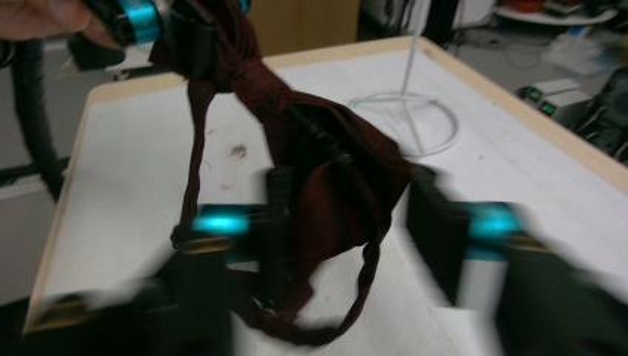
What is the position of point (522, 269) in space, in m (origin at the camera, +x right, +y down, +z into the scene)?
(0.037, 0.016, 0.057)

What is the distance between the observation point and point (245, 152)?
1.171ft

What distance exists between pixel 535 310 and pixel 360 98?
39.7cm

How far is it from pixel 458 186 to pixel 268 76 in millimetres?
264

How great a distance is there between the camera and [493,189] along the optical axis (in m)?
0.31

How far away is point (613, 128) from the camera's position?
118.2 cm

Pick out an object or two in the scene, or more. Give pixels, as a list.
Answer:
- bow tie (326,169)

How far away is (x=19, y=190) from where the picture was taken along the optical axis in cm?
120.2

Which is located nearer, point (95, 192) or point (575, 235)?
point (575, 235)

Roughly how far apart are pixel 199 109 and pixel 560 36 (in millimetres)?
2975

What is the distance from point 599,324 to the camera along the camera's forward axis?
0.05 m

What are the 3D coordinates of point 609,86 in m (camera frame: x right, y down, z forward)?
(1.094, -0.335, 1.185)

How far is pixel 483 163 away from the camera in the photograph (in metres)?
0.34

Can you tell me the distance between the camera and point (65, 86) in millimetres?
1944

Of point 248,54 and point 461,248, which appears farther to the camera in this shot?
point 248,54

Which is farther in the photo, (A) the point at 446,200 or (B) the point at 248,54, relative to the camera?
(B) the point at 248,54

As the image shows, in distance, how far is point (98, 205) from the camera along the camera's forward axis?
0.991 ft

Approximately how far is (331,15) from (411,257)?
5.094ft
